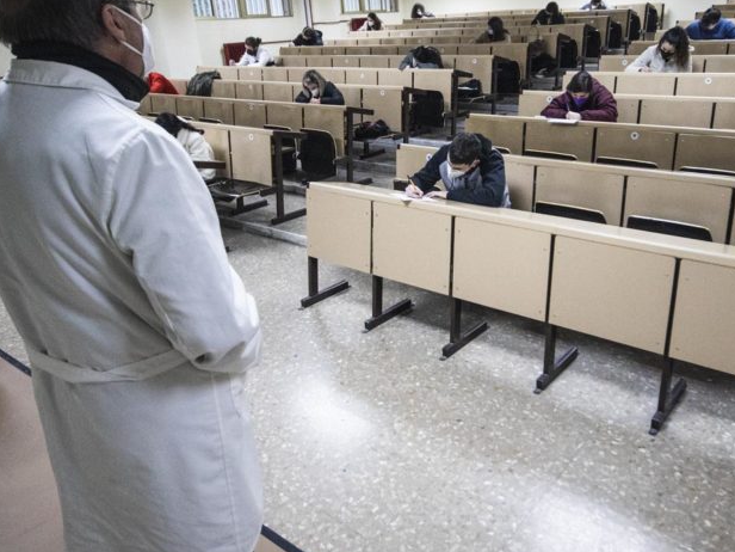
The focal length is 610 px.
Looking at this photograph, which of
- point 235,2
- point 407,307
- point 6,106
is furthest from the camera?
point 235,2

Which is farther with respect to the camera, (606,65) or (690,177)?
(606,65)

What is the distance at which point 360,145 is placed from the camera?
283 inches

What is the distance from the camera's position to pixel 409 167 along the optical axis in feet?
12.7

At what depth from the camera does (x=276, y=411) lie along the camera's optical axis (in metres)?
2.66

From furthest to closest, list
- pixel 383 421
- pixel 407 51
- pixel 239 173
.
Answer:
pixel 407 51, pixel 239 173, pixel 383 421

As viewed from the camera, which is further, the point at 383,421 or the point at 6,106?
the point at 383,421

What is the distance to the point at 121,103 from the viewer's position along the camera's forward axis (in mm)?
899

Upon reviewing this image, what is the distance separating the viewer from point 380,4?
16.1 metres

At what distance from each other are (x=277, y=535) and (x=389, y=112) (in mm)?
4680

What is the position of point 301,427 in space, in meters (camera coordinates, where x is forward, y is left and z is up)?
(2.55, 0.27, -0.61)

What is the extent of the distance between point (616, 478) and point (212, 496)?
1.65 metres

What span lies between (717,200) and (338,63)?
6686mm

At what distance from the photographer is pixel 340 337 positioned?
3.22 meters

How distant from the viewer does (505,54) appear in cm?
760

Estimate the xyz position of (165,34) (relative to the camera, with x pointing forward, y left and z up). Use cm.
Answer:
(1032, 343, 412)

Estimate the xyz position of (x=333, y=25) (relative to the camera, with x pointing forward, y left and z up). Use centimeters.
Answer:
(1403, 78, 585)

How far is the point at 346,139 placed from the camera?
5.21 metres

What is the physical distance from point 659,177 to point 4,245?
2.86 m

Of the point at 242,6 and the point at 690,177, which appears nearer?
the point at 690,177

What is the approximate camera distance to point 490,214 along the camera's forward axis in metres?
2.67

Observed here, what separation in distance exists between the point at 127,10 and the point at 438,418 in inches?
79.7

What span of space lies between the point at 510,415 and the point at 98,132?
6.90 ft
